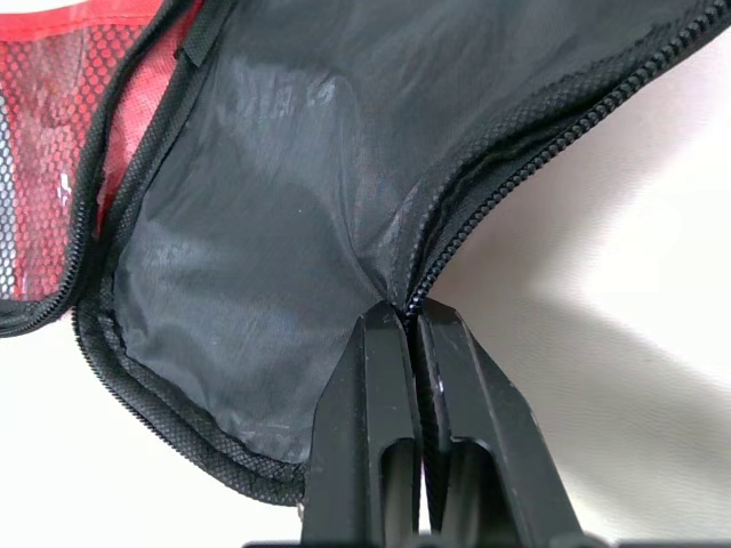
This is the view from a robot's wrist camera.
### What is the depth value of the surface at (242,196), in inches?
The camera is separated from the surface at (242,196) by 5.3 in.

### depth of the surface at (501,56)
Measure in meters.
The range from the camera to the surface at (501,56) is 0.105 m.

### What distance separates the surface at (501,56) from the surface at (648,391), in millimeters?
As the crow flies, the surface at (501,56) to the surface at (648,391) is 86 mm.

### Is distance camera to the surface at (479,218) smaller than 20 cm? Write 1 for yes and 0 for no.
1

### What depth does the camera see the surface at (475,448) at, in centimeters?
Seen from the camera, the surface at (475,448) lies at a depth of 6.0 cm.

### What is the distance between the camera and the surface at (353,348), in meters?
The distance from the camera to the surface at (353,348) is 0.076 m.

